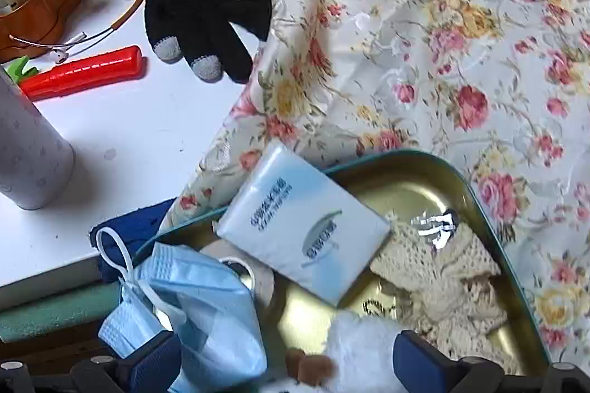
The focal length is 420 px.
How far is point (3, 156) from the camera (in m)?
0.203
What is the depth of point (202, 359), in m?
0.159
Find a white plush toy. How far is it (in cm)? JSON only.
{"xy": [351, 390], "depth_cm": 16.0}
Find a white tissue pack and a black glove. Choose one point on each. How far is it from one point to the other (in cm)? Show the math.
White tissue pack: at (302, 225), depth ≈ 18.8 cm
Black glove: at (196, 18), depth ≈ 28.8 cm
Difference across the image ≈ 18.6 cm
Depth difference = 28.8 - 18.8 = 10.0 cm
Distance = √(difference across the image² + depth difference²) = √(18.6² + 10.0²) = 21.1 cm
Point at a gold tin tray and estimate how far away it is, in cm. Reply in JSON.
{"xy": [469, 182], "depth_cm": 22.1}
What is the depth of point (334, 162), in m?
0.223
